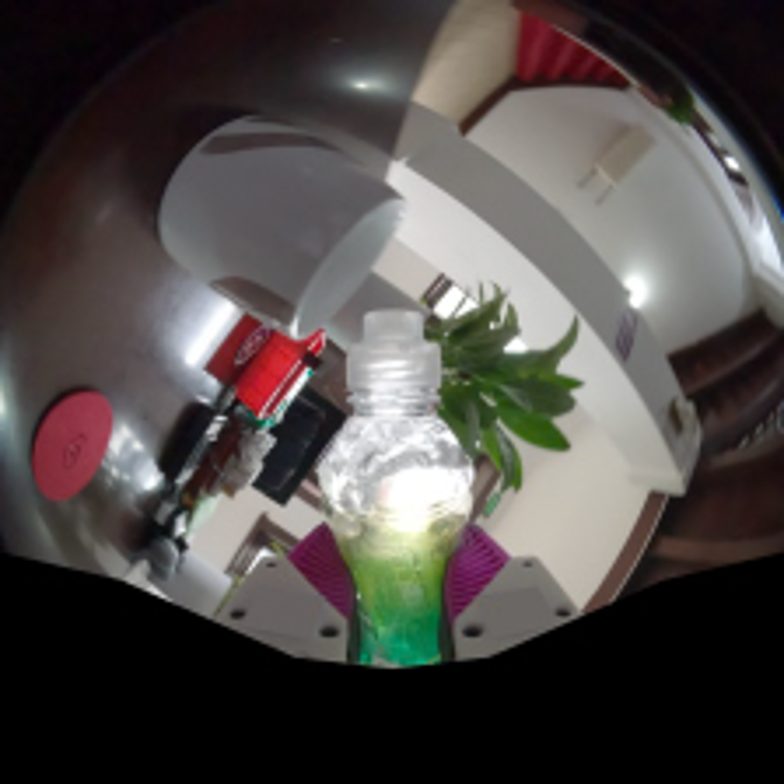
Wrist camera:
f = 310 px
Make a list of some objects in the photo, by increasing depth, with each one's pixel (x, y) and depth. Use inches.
- red box: [278, 362]; 14.1 in
- green leafy plant: [456, 323]; 22.6 in

